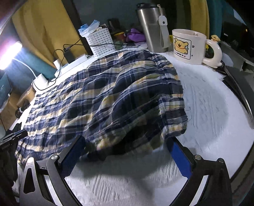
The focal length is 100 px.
Is the surface at 145,30 at less than 100 millimeters from the camera? (yes/no) No.
Camera distance of the white textured table cover @ 206,101, in mm? 122
Estimate the distance between the camera and the bear mug @ 188,45. Give it in mm. 156
need distance the steel tumbler @ 151,27 to the white textured table cover @ 206,101
Give it in mm. 234
what depth is the steel tumbler @ 151,27 at
Give it in mm. 195
